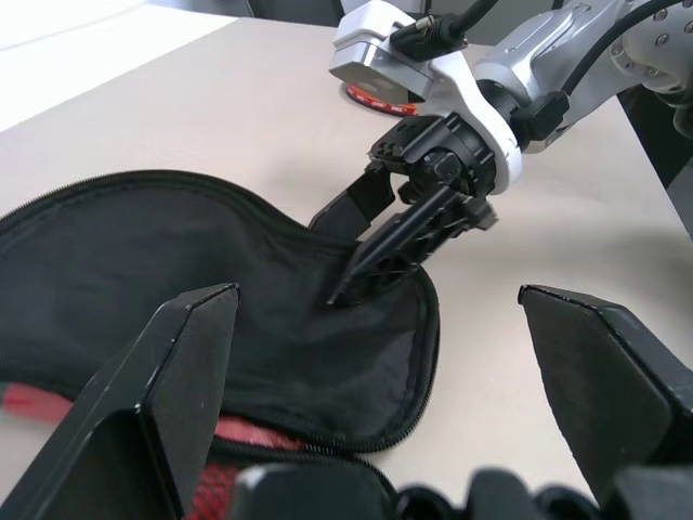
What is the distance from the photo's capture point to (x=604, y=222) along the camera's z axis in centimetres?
34.2

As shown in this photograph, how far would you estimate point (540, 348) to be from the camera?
0.311 ft

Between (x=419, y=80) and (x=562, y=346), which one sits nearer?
(x=562, y=346)

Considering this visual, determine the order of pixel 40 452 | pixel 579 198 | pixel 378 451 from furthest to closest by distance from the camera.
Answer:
1. pixel 579 198
2. pixel 378 451
3. pixel 40 452

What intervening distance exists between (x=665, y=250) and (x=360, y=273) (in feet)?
0.84

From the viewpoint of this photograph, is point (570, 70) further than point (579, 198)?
No

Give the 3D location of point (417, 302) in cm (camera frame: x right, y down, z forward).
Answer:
(4.0, 2.4, 25.1)

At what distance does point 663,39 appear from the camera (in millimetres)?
223

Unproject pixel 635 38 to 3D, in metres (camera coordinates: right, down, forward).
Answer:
(0.153, -0.119, 0.227)

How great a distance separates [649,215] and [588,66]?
19.1 cm

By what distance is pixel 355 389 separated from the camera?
0.21 metres

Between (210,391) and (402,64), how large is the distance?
171 mm

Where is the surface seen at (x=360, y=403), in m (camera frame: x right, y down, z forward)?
(0.005, 0.070, 0.209)

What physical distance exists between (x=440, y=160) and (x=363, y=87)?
0.06 metres

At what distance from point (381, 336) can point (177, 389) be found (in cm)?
17.8

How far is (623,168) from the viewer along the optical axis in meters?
0.41

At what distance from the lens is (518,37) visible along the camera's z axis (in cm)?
24.5

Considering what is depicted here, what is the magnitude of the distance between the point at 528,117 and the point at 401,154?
67 millimetres

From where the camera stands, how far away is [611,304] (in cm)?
7.7

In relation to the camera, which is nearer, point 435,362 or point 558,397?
point 558,397

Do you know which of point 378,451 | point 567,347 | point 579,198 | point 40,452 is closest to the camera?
point 40,452

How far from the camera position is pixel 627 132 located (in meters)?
0.47

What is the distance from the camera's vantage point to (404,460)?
0.20m
